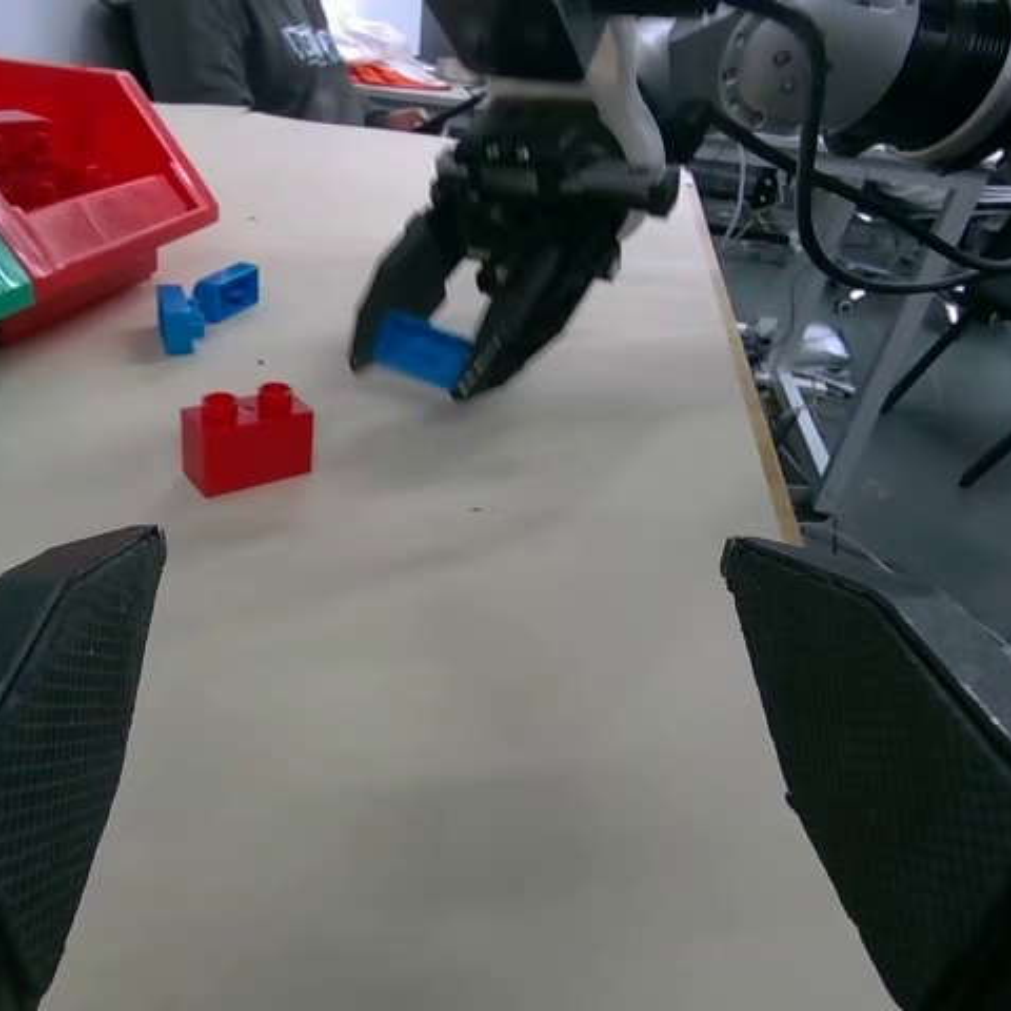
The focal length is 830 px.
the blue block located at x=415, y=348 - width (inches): 0.7
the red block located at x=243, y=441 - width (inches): 1.3
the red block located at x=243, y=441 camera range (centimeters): 21.8
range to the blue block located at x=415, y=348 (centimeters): 26.9
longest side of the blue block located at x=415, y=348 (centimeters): 3.2
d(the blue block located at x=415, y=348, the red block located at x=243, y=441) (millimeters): 77
